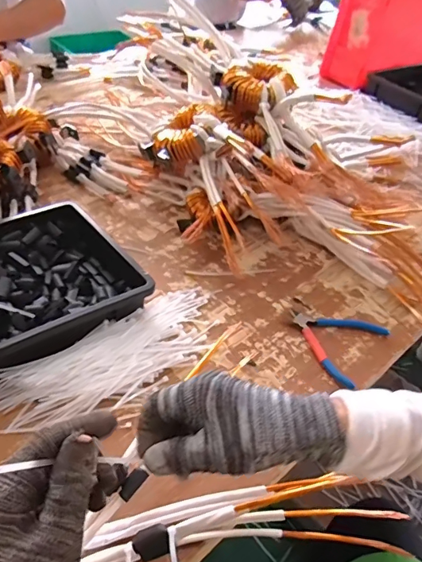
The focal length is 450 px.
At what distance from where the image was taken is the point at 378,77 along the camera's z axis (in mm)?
1394

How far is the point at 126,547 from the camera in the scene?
342 millimetres

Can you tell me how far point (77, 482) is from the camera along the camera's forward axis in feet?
0.785

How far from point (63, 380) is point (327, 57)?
135.7 cm

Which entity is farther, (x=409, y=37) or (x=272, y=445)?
(x=409, y=37)

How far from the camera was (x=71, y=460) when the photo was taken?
0.242 meters

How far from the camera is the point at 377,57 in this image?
147.1cm

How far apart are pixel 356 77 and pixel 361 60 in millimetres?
46

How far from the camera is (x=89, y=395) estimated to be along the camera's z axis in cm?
51.0

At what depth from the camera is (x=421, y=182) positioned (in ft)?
3.511

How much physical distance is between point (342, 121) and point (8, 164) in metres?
0.867

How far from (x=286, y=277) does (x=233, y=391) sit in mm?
479

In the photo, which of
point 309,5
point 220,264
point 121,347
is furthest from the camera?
point 309,5

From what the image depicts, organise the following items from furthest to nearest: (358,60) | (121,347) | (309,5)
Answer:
(309,5) → (358,60) → (121,347)

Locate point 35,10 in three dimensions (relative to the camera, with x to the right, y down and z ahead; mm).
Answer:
(-466, -698, 1266)

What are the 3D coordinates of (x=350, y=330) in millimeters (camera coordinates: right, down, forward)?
(205, 76, 673)

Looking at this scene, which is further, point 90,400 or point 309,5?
point 309,5

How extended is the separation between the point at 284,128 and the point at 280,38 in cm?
125.1

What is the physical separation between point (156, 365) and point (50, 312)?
5.98 inches

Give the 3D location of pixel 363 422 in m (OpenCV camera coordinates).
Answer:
(0.095, 0.090, 0.278)

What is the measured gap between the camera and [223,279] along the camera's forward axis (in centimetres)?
73.2

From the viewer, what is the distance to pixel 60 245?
2.303 feet
